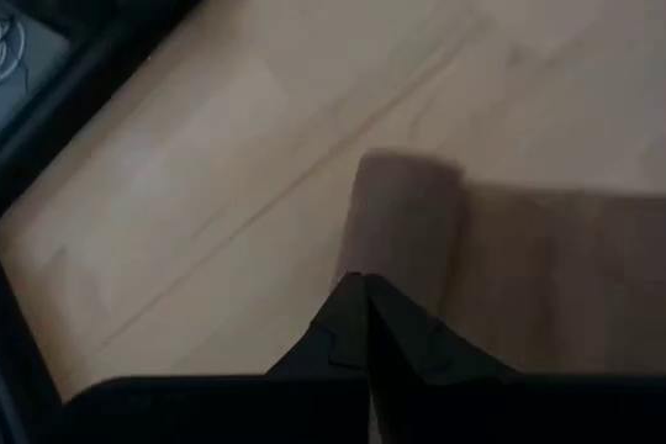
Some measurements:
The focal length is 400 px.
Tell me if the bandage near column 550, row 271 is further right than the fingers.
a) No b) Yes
b) Yes

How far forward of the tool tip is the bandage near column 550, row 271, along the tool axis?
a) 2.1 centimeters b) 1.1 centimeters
a) 2.1 centimeters

